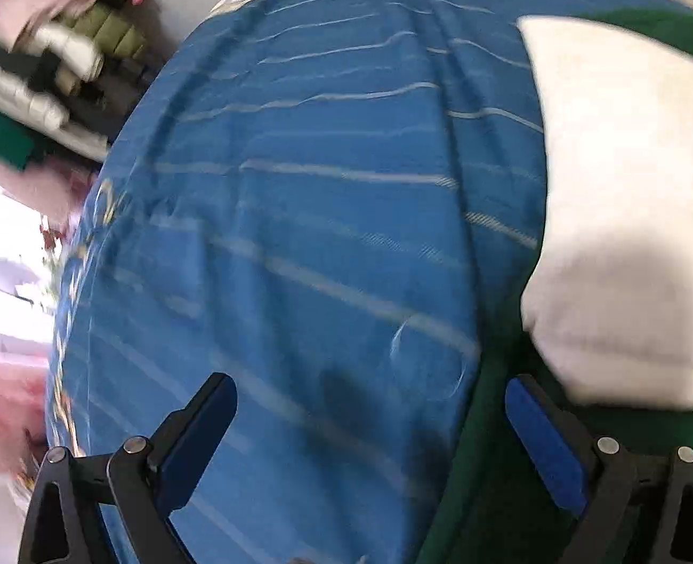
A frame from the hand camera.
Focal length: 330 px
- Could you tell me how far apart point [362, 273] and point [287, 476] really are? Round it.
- 10 centimeters
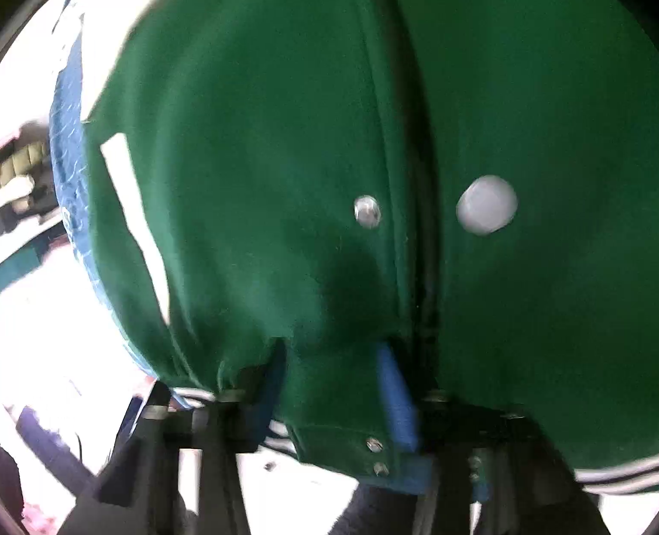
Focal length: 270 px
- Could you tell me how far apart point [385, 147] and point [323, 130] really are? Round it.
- 2 centimeters
